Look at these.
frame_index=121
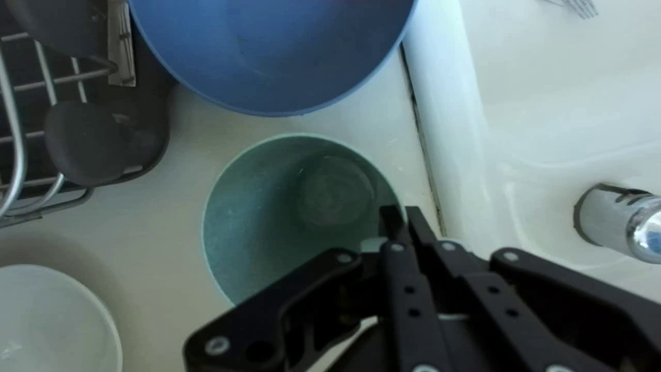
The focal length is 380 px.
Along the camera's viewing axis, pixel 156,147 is 271 mm out.
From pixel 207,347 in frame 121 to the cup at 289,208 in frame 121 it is 176 mm.
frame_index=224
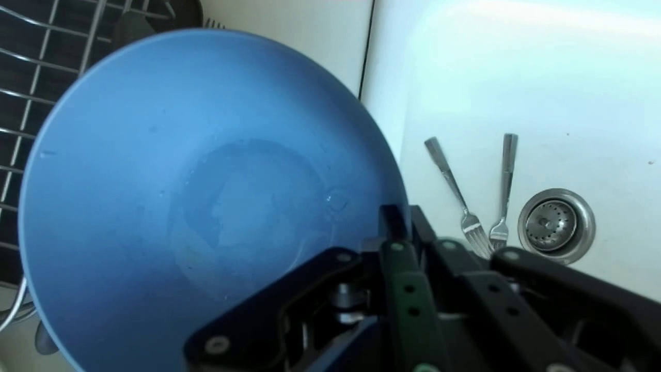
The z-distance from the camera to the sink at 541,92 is 544 mm.
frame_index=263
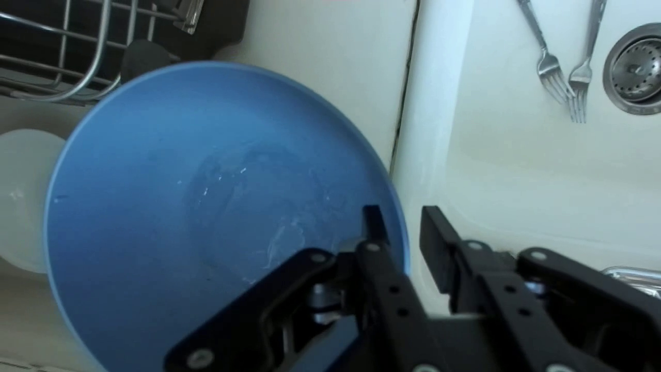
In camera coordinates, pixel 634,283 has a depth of 333 mm.
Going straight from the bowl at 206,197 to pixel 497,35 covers 432 mm.
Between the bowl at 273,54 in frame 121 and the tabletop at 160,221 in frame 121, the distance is 160 mm.
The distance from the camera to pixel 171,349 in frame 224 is 190 mm.
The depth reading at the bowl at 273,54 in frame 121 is 281 mm.
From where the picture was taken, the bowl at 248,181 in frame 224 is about 226 mm away.
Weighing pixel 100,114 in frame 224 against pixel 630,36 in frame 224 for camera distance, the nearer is pixel 100,114 in frame 224.
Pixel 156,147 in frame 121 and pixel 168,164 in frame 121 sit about 29 mm from each other.
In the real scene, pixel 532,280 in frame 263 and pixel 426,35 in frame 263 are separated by 257 mm, point to point.
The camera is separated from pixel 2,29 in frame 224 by 301 mm.
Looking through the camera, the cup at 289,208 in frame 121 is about 258 mm away.
